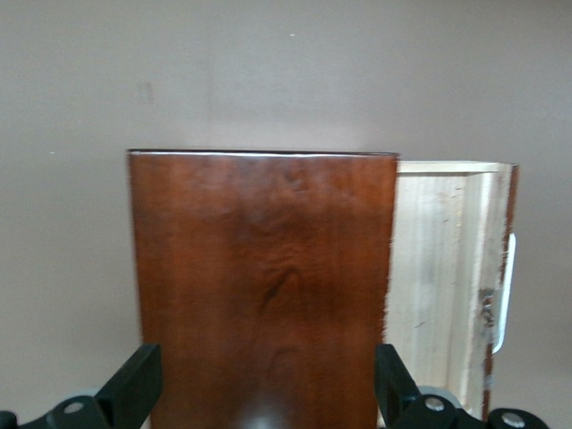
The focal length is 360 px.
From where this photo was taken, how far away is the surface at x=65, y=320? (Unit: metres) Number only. 0.593
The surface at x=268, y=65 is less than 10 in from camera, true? no
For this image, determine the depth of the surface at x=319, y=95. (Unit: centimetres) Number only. 53.0
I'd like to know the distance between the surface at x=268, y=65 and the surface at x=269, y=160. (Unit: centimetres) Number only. 24.4
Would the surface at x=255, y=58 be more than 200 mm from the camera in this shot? yes
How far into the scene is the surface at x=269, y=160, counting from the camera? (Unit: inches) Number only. 13.4
